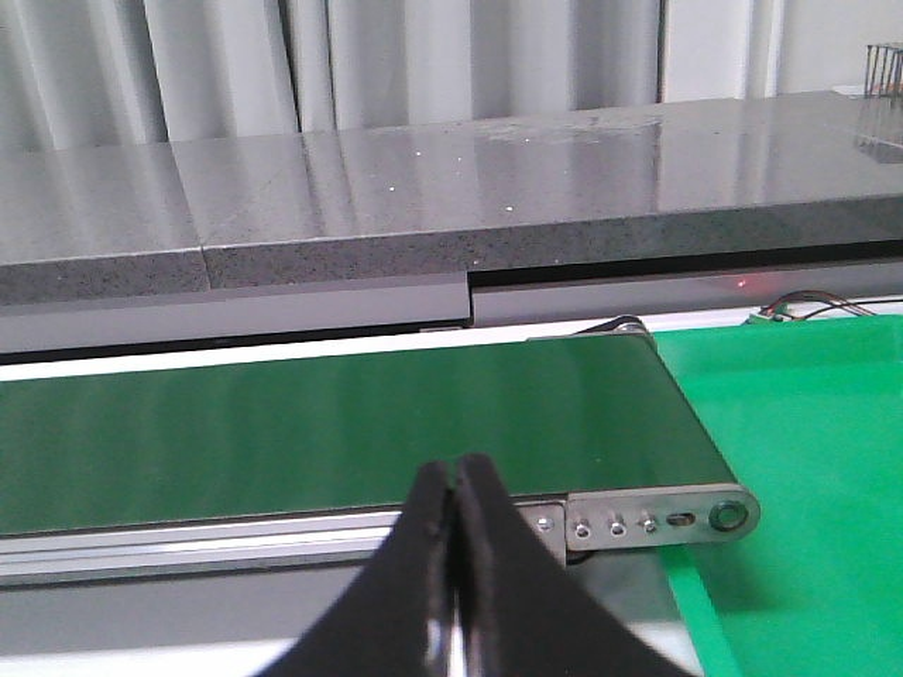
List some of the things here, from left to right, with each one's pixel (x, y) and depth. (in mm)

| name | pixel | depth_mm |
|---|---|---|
| green conveyor belt | [555, 416] | 355 |
| green conveyor belt | [809, 416] | 450 |

